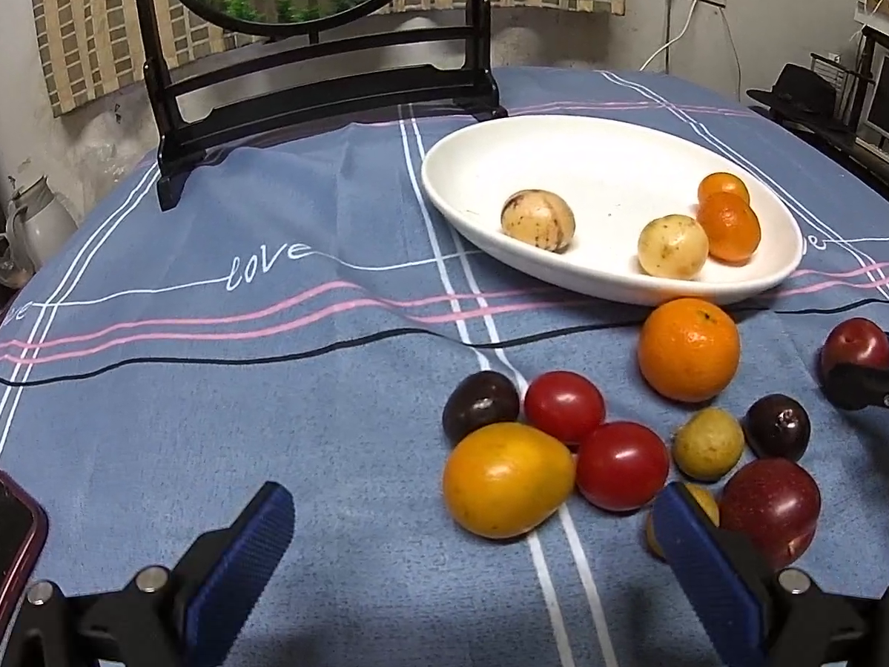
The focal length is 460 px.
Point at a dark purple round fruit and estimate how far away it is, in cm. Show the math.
Position in the image: (480, 406)
Edges: (442, 418), (514, 388)
Size in the image = sqrt((514 - 442)^2 + (418 - 388)^2) = 78 px
Actual size ≈ 2.8 cm
Depth = focal length * actual size / size in the image = 460 * 2.8 / 78 = 16.5 cm
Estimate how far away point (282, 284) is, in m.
0.231
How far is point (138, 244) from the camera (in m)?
0.289
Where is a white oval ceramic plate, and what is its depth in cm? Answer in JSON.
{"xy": [472, 181], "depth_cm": 29.9}
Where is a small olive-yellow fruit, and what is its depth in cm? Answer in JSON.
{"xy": [707, 444], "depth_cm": 14.5}
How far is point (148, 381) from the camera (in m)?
0.191
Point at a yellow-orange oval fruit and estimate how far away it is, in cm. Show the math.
Position in the image: (508, 479)
Edges: (454, 519), (554, 439)
Size in the image = sqrt((554 - 454)^2 + (519 - 439)^2) = 128 px
Actual size ≈ 3.9 cm
Depth = focal length * actual size / size in the image = 460 * 3.9 / 128 = 14.0 cm
